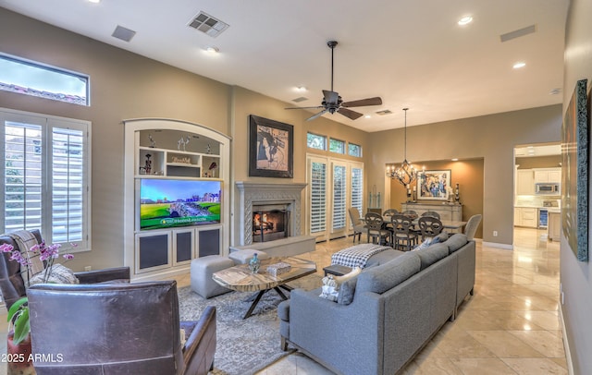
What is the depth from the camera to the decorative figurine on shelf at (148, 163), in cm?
454.7
